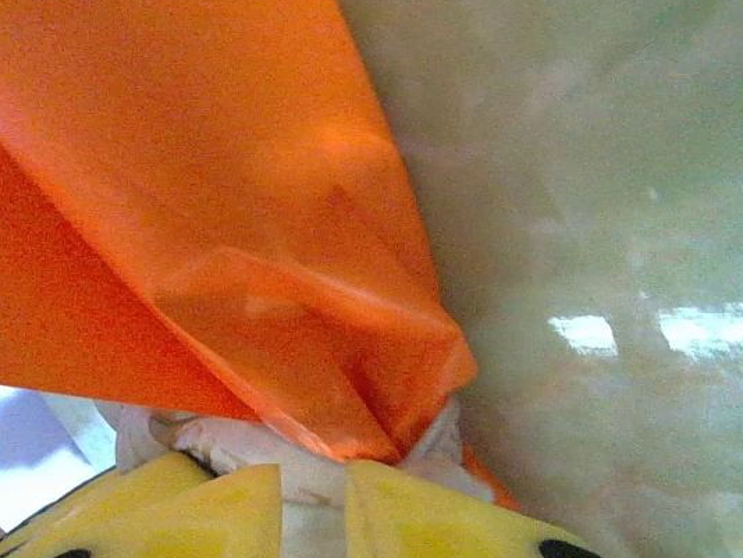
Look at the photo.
### how far is the orange paper at (189, 149) off the gripper centerline, left or right?
1.9 cm to the left

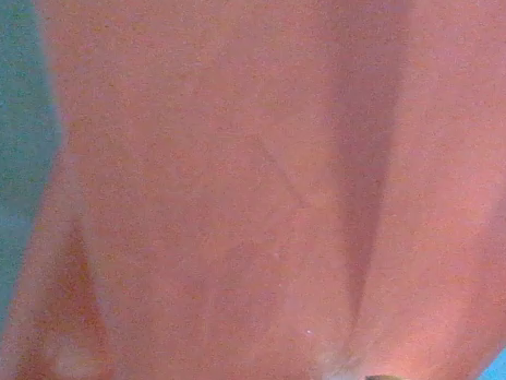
### how far is the orange sheet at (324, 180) off the gripper centerline, left or right?
0.4 cm to the right

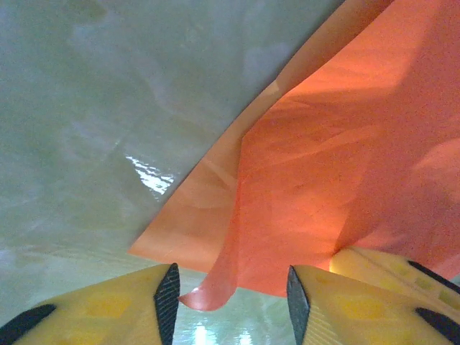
### how far is the thin bright orange paper sheet at (350, 162) off the gripper centerline, left or right?
4.9 cm to the right

